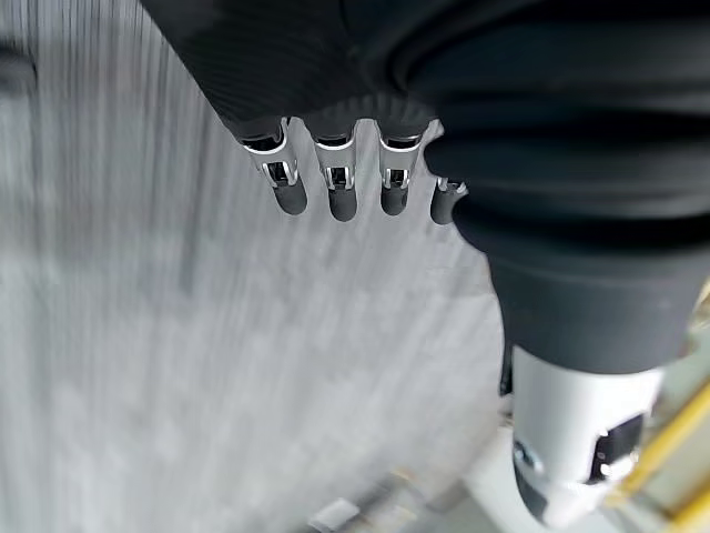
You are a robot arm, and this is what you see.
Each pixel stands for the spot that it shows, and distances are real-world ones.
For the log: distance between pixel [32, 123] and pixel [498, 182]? 55.0 centimetres
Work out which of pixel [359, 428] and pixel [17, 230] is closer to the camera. Pixel [17, 230]
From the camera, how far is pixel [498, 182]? 6.0 centimetres
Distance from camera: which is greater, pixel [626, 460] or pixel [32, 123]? Pixel [32, 123]
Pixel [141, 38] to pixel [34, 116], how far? 15.0 centimetres
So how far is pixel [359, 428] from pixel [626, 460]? 114.8 centimetres
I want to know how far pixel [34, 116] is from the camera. 39.3 centimetres
